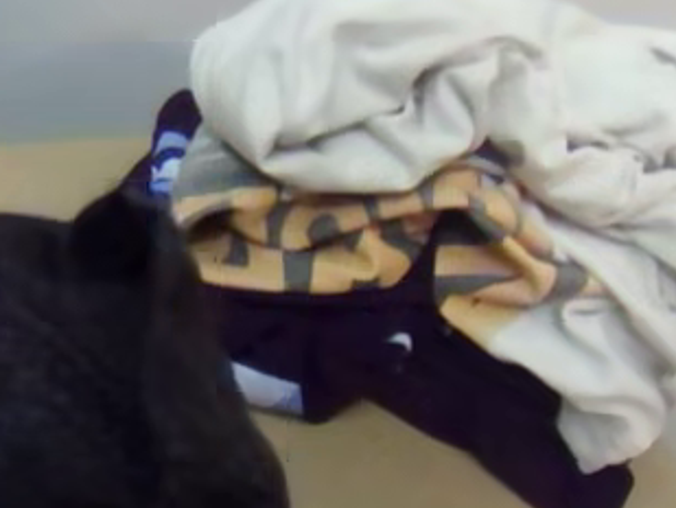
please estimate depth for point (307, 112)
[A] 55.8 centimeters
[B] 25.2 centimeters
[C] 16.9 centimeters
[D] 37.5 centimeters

B

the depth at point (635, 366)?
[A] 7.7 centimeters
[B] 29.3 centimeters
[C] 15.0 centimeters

B

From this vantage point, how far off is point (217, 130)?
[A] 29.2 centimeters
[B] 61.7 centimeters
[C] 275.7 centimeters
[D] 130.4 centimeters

A

